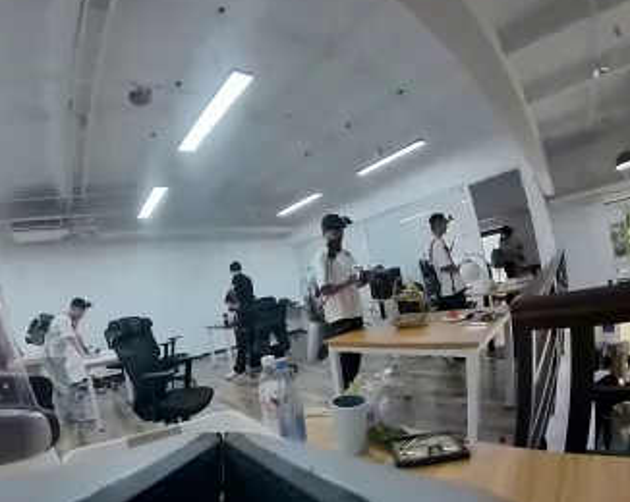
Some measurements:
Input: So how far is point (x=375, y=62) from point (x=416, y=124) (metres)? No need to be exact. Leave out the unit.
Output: 1.9
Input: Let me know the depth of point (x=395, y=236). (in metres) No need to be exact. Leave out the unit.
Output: 5.4
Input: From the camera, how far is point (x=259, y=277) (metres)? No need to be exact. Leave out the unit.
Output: 5.8
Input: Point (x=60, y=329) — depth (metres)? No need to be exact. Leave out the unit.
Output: 2.3
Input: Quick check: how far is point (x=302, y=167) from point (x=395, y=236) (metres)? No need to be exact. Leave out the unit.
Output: 2.1
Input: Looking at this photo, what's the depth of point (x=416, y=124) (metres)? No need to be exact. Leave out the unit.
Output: 5.1
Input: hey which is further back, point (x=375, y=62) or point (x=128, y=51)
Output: point (x=375, y=62)
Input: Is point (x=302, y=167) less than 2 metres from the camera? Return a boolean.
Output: false
